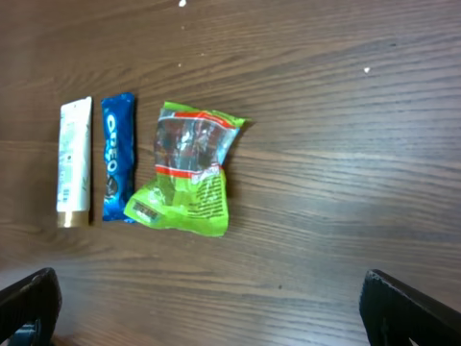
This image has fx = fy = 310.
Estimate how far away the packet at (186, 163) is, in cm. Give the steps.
True size ≈ 14.9 cm
Edge pixels: (175, 227), (196, 110)
Size in the image = √((196 - 175)² + (227 - 110)²) = 119 px
Depth = focal length × true size / size in the image = 310 × 14.9 / 119 = 38.8 cm
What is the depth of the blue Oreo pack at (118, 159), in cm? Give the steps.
True size ≈ 18.5 cm
Edge pixels: (117, 95), (119, 219)
Size in the image = √((119 - 117)² + (219 - 95)²) = 124 px
Depth = focal length × true size / size in the image = 310 × 18.5 / 124 = 46.2 cm
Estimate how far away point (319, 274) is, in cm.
35.0
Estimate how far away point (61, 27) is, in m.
0.569
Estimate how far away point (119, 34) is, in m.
0.501
